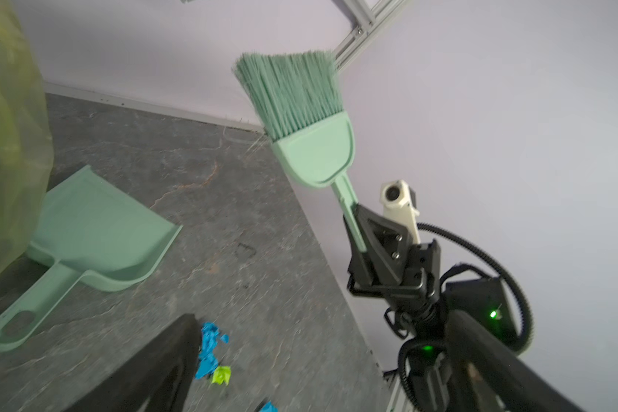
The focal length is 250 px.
(1) The dustpan at pixel (100,240), relative to the gripper: left side or right side?
Solution: Left.
(2) Along the direction of approach, how far does the dustpan at pixel (100,240) lie ahead of the tips? Report lengths in inches.
Solution: Approx. 7.8 inches.
